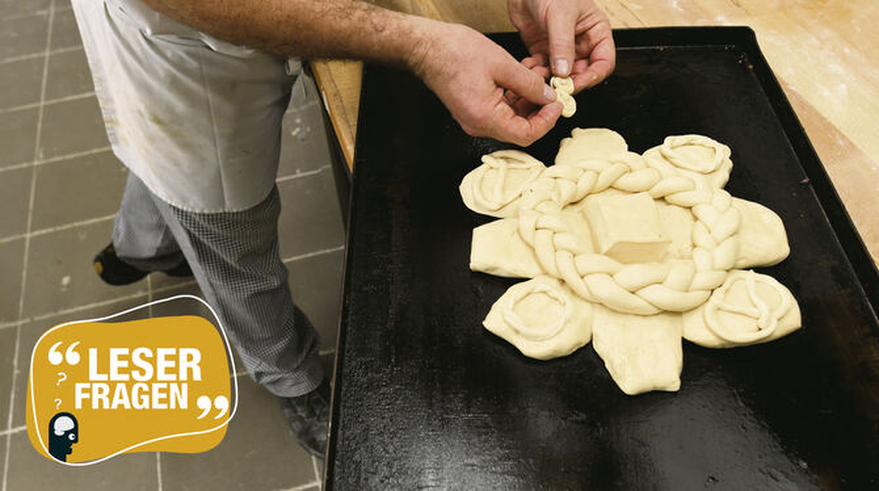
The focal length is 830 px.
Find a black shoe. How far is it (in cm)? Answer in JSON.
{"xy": [127, 271], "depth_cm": 176.0}
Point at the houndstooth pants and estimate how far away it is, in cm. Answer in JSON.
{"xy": [228, 280], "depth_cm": 127.6}
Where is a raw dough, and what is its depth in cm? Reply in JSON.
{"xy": [629, 255], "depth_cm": 104.1}
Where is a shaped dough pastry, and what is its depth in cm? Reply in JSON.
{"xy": [743, 313], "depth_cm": 100.8}
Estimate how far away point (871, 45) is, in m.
1.310
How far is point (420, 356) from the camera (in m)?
1.010
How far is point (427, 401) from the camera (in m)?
0.982
